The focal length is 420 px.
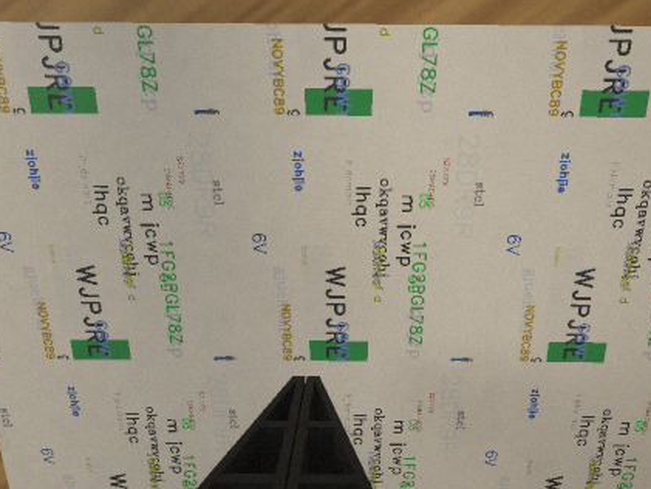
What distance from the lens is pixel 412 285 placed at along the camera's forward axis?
13.3cm

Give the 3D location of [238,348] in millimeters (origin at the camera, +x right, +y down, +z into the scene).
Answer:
(-29, 35, 143)

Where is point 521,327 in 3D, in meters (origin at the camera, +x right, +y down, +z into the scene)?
(0.065, 0.027, 0.135)

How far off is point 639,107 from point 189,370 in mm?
163

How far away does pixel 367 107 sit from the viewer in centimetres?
11.9

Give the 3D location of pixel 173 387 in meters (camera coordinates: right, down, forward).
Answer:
(-0.052, 0.049, 0.148)

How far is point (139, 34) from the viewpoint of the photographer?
0.118 metres

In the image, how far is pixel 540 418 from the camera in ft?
0.472

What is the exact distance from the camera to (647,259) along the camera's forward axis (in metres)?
0.127

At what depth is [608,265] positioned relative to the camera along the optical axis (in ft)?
0.419

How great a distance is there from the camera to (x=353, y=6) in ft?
0.370

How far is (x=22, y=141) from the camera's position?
12.8 cm

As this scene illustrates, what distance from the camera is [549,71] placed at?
0.373ft
